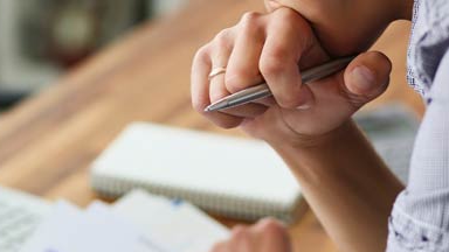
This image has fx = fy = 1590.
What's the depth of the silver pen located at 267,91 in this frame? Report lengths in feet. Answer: Around 3.4 feet.
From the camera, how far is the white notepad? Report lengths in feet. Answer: Around 4.4 feet.
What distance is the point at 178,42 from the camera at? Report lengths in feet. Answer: Around 5.6 feet.
